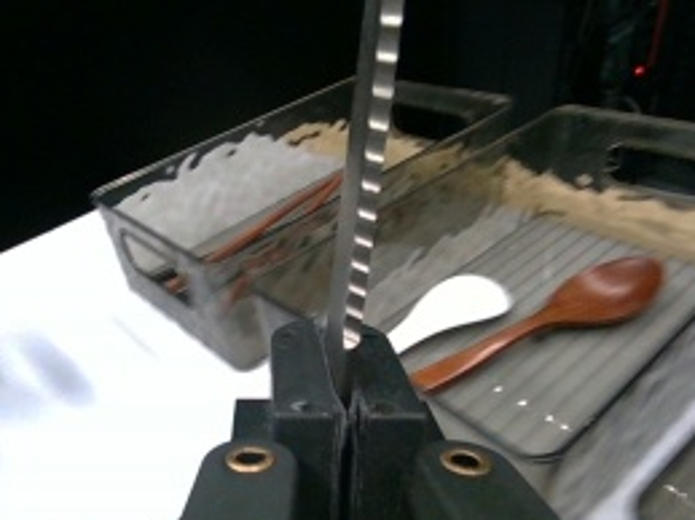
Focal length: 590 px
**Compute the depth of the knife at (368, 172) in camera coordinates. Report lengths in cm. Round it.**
approximately 8 cm

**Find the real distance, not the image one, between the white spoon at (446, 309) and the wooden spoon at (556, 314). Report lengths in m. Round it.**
approximately 0.06 m

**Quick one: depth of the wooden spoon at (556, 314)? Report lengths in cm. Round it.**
approximately 31 cm

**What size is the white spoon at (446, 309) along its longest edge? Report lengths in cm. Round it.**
approximately 7 cm

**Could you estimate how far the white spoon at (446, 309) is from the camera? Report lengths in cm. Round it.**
approximately 33 cm

